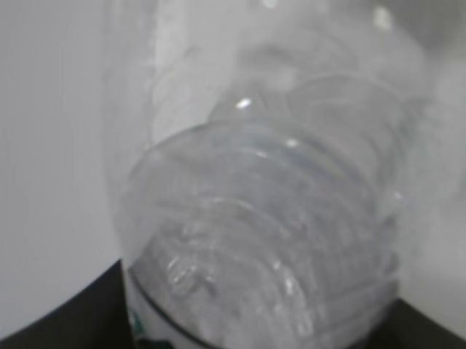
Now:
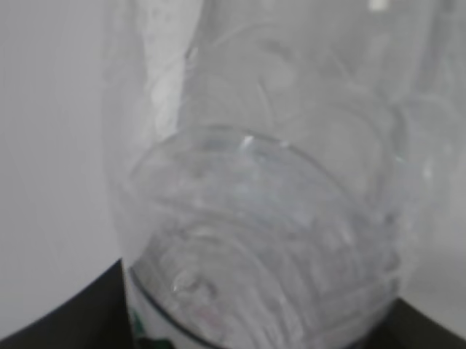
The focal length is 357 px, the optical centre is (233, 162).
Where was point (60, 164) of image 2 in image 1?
[46, 153]
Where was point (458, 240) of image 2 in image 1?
[424, 306]
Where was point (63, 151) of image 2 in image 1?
[52, 140]
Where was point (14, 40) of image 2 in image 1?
[30, 22]
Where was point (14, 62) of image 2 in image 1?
[24, 42]
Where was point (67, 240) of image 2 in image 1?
[35, 231]
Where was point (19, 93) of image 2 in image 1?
[22, 74]
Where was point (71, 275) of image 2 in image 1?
[31, 268]
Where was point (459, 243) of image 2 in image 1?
[424, 309]
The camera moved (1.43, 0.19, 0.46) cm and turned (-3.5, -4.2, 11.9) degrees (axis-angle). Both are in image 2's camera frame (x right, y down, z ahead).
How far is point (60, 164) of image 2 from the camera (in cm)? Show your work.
Match in image 1: (46, 153)
Lens distortion: small
Corrected for the turn = (46, 153) rotated by (3.5, 4.2, -11.9) degrees = (78, 167)
Disparity in x = 78 - 60 = 18 px
Pixels from centre = 78 - 233 = -155 px
Depth = (focal length * move right - pixels from centre * move ahead) / disparity = (357 * 1.43 - (-155) * 0.46) / 18 = (510.51 - (-71.3)) / 18 = 581.81 / 18 = 32.3 cm
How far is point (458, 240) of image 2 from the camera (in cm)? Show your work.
Match in image 1: (424, 306)
Lens distortion: small
Corrected for the turn = (424, 306) rotated by (3.5, 4.2, -11.9) degrees = (479, 241)
Disparity in x = 479 - 458 = 21 px
Pixels from centre = 479 - 233 = 246 px
Depth = (focal length * move right - pixels from centre * move ahead) / disparity = (357 * 1.43 - 246 * 0.46) / 21 = (510.51 - 113.16) / 21 = 397.35 / 21 = 18.9 cm
